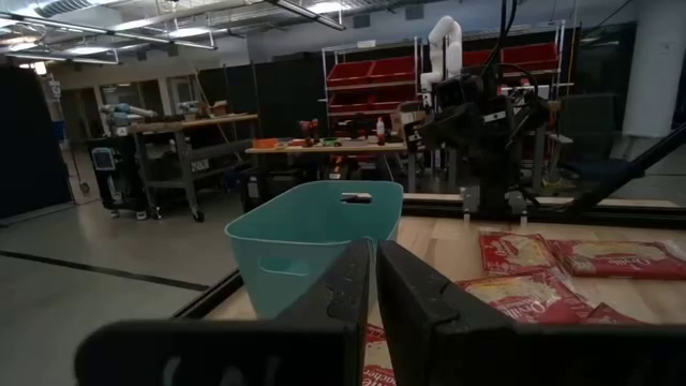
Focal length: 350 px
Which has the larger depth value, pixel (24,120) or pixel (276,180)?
Pixel (24,120).
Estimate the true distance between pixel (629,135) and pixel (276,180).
368 cm.
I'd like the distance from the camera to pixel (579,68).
370 cm.
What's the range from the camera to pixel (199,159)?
366 cm.
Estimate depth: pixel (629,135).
360 cm.
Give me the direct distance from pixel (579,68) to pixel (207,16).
468 cm.
